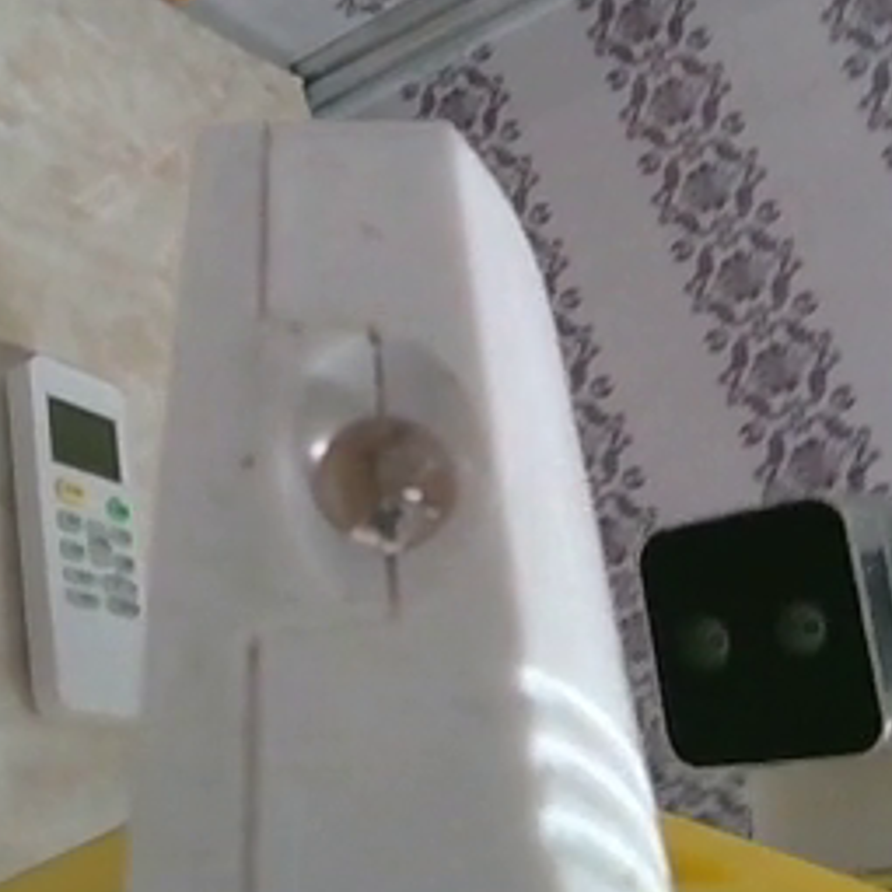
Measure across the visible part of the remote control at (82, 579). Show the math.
Physical span ≈ 12.9 cm
Endpoints: (65, 366), (93, 711)
Span in pixels = sqrt((93 - 65)^2 + (711 - 366)^2) = 346 px
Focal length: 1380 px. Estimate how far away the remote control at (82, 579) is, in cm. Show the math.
Distance from the camera = focal length * physical span / span in pixels = 1380 * 12.9 / 346 = 51.5 cm
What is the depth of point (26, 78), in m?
0.596
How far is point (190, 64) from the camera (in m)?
0.749
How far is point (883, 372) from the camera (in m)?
0.776
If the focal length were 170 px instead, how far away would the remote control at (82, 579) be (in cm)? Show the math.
Distance from the camera = focal length * physical span / span in pixels = 170 * 12.9 / 346 = 6.3 cm
